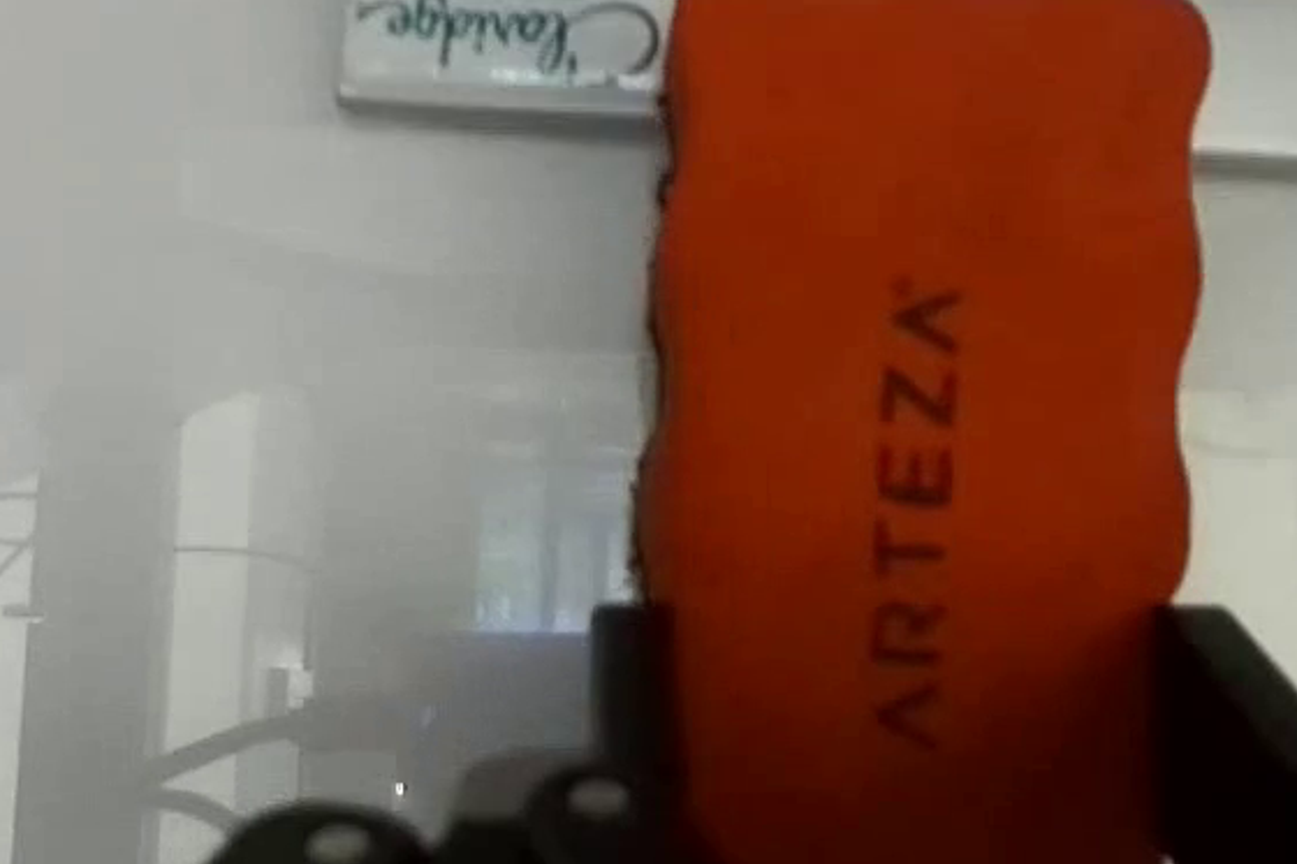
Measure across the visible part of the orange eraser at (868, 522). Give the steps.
Actual span: about 5.3 cm
Edge pixels: (638, 515), (1189, 532)
Span in the image = sqrt((1189 - 638)^2 + (532 - 515)^2) = 551 px
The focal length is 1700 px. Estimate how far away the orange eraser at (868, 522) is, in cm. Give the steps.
Distance from the camera = focal length * actual span / span in the image = 1700 * 5.3 / 551 = 16.4 cm
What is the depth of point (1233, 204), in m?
0.214
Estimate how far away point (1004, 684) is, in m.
0.163
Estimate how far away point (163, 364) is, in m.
0.212
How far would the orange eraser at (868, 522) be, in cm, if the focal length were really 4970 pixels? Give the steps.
Distance from the camera = focal length * actual span / span in the image = 4970 * 5.3 / 551 = 47.8 cm
